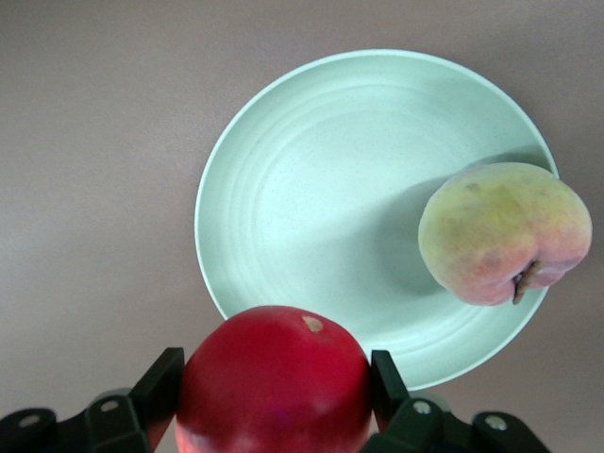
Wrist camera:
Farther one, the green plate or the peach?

green plate

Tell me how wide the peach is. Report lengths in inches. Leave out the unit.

3.1

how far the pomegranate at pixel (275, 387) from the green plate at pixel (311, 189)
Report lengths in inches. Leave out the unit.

5.8

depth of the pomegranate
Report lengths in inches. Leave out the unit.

4.7

